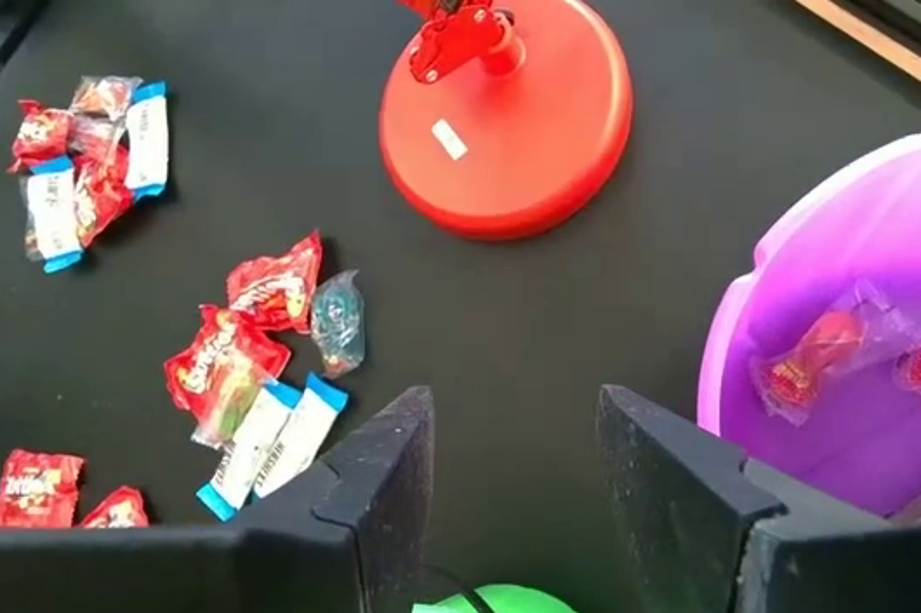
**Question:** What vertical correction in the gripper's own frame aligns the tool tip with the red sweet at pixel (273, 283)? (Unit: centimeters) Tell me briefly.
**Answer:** Shift 5.2 centimeters down.

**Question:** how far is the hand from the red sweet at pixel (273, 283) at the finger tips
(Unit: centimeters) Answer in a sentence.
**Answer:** The separation between the fingertips and the red sweet at pixel (273, 283) measures 28.7 centimeters.

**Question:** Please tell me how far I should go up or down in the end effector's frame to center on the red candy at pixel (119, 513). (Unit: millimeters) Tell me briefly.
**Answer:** Go 213 millimeters down.

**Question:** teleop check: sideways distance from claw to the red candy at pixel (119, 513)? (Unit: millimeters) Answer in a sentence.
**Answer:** Seen from the wrist camera, the red candy at pixel (119, 513) is offset from the fingertips by 259 millimeters left.

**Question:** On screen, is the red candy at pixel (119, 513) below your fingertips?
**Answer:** Yes.

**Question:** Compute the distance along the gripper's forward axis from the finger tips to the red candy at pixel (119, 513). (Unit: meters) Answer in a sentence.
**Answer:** To be level with the red candy at pixel (119, 513), the gripper must still advance 0.222 meters.

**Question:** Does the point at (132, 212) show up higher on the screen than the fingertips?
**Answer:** Yes.

